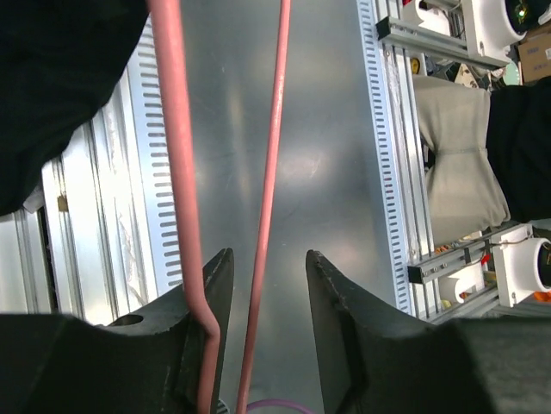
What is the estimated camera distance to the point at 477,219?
856mm

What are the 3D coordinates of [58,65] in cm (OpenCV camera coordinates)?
(-18.0, -12.0, 27.5)

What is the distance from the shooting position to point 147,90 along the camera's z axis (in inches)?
14.42

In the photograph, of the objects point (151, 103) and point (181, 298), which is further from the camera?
point (151, 103)

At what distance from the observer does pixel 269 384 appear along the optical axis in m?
0.425

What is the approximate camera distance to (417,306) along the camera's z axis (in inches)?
23.37

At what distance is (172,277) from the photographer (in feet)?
1.211

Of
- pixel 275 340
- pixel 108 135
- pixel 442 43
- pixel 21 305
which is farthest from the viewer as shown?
pixel 442 43

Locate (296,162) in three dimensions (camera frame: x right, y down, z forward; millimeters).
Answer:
(27, -66, 468)

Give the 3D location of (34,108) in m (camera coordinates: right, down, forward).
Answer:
(-0.198, -0.083, 0.272)

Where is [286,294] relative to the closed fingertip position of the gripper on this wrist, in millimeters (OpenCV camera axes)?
(14, 93, 297)

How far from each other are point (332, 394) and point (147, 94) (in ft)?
1.200

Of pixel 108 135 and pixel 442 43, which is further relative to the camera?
pixel 442 43

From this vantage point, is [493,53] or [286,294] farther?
[493,53]

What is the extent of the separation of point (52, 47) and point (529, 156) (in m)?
0.936

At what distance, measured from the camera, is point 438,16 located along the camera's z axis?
0.678 metres

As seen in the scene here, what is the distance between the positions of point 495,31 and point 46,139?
814mm

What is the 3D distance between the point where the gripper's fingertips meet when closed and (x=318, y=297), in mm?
46

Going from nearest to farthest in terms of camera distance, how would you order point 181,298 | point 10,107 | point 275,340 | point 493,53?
point 181,298, point 10,107, point 275,340, point 493,53

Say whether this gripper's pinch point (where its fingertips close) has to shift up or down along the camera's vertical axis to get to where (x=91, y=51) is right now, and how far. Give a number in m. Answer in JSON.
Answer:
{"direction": "up", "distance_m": 0.148}

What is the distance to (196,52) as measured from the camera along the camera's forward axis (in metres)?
0.400

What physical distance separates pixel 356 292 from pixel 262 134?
370mm

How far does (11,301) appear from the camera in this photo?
11.61 inches

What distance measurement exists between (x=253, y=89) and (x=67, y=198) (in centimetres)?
25.4

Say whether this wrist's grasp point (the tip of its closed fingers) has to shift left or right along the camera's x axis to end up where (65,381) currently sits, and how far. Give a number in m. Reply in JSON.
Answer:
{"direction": "left", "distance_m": 0.020}

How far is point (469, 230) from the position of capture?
87.1 centimetres

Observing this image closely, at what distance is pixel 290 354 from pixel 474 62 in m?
0.709
